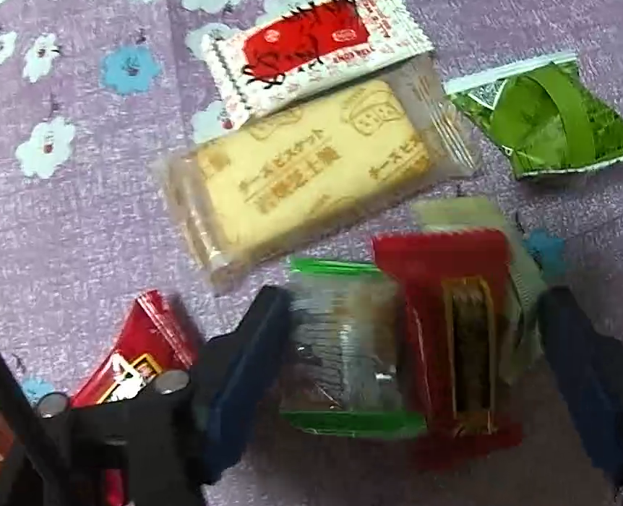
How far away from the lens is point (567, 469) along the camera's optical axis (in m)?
0.115

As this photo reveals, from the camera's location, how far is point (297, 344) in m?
0.115

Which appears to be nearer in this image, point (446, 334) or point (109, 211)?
point (446, 334)

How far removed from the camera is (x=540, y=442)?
4.63 inches

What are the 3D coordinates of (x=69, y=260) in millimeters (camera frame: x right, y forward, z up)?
(-80, 130, -5)

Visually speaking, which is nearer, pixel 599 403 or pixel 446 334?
pixel 599 403

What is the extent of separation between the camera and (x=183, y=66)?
14.0cm

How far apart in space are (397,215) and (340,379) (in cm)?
5.2

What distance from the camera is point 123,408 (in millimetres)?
82

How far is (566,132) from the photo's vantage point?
0.104m

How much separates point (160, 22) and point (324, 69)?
6.9cm

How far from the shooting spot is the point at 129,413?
0.254ft

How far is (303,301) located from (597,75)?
5.52 inches

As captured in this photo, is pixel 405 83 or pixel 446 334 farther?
pixel 405 83

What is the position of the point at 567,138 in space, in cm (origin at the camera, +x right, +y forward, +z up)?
(7.0, 10.4, 3.0)

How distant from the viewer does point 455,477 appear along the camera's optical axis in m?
0.117

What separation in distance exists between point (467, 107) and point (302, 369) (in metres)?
0.096

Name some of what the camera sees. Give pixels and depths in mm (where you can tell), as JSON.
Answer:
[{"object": "white-and-red packet", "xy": [309, 49], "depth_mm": 129}, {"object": "pale pack", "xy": [475, 219]}, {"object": "clear green-edged pack", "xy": [345, 349]}, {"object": "biscuit pack", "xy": [309, 176], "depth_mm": 124}, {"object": "red pack", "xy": [461, 327], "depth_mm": 100}, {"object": "loose green pack", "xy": [551, 125], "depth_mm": 107}]
